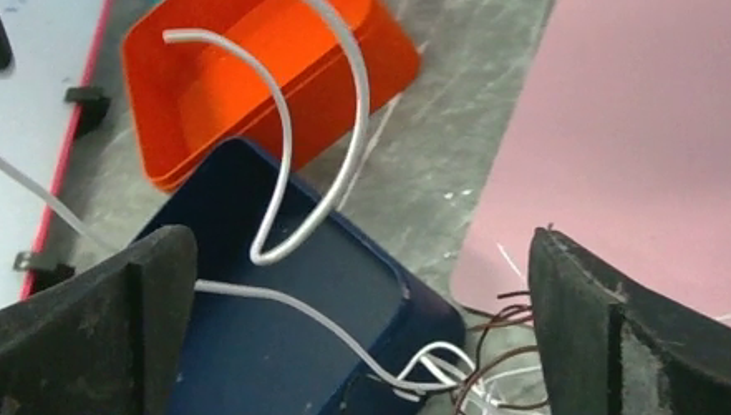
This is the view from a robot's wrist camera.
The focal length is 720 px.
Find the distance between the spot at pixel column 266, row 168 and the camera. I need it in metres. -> It's roughly 0.444 m from the lens.
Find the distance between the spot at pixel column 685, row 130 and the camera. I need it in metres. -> It's roughly 0.339 m from the lens.
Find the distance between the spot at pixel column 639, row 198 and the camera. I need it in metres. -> It's roughly 0.336 m from the lens.
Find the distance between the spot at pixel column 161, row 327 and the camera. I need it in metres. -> It's roughly 0.129 m from the lens.
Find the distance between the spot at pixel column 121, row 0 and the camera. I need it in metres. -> It's roughly 0.727 m from the lens.
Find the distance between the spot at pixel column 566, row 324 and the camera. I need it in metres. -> It's roughly 0.114 m from the lens.
